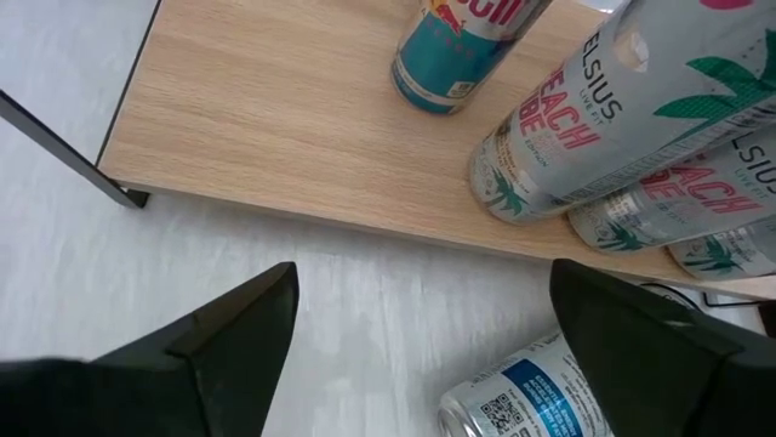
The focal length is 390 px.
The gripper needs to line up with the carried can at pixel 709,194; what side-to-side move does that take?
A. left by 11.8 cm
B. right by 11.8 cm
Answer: B.
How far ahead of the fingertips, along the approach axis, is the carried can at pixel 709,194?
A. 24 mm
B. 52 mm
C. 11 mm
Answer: B.
